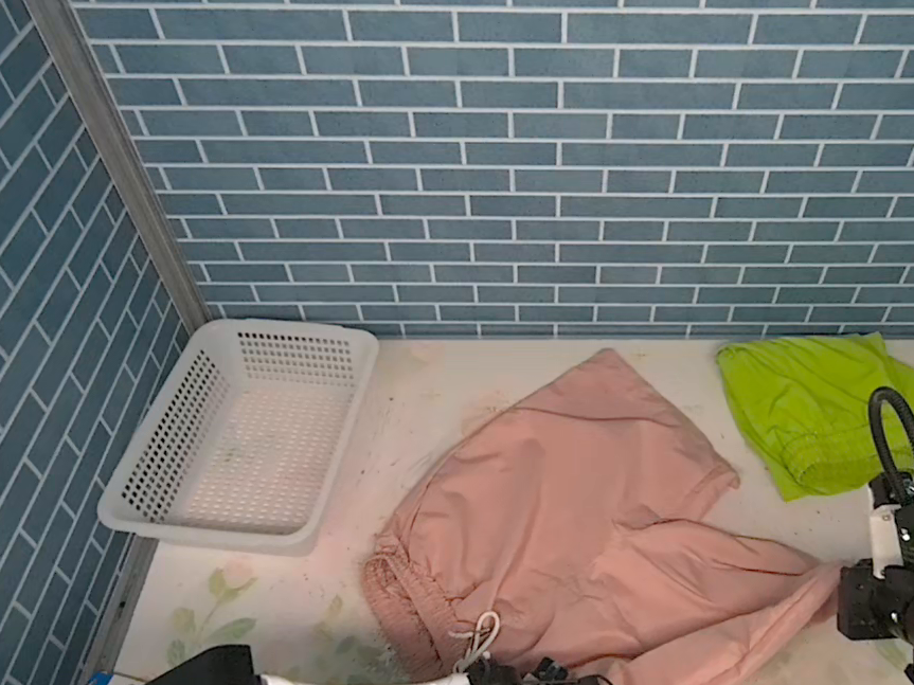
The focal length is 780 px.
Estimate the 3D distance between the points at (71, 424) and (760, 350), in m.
0.923
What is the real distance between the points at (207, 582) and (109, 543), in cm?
15.1
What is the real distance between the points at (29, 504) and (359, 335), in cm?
44.9
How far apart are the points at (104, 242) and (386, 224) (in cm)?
36.5
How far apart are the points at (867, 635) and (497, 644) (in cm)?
40.0
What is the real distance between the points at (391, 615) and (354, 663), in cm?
6.7
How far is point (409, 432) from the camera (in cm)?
112.9
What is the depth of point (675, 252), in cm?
115.6
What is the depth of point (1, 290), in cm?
81.4
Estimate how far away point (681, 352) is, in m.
1.249
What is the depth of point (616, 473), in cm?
105.3
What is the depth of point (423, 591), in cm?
94.2
